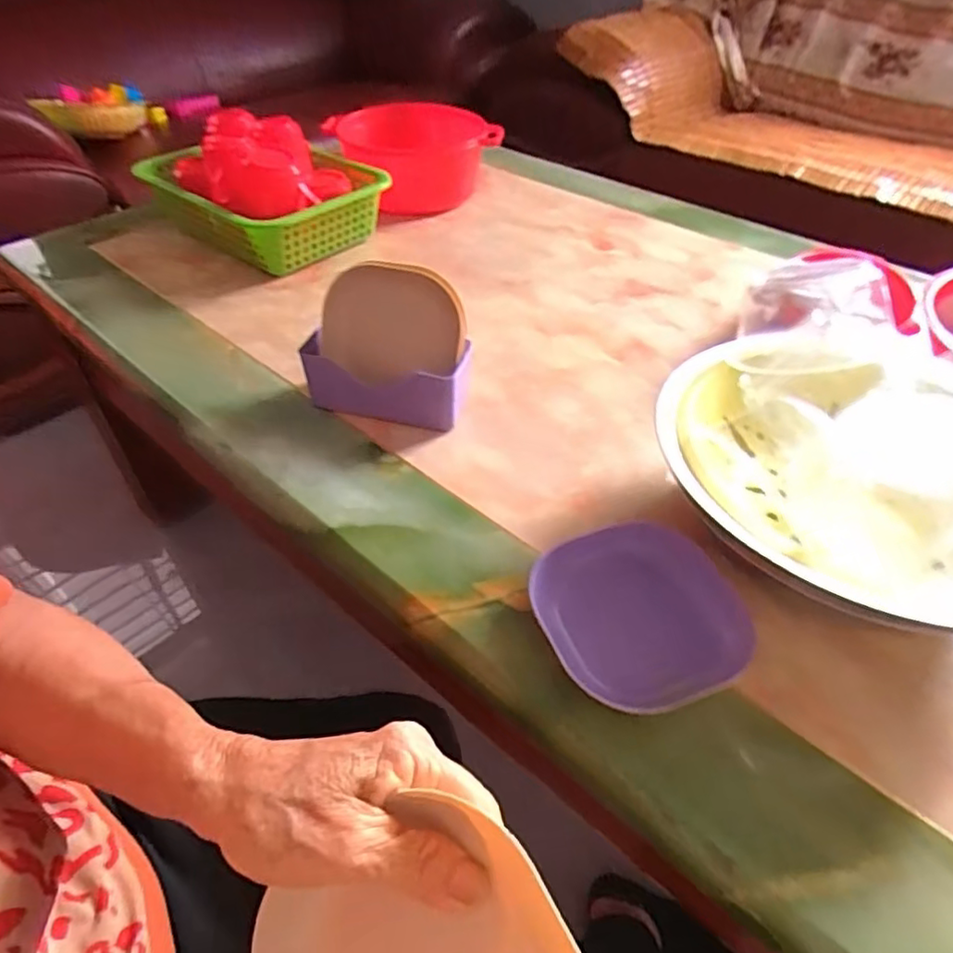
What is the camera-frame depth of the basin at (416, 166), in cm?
93.9
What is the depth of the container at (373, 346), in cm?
54.8
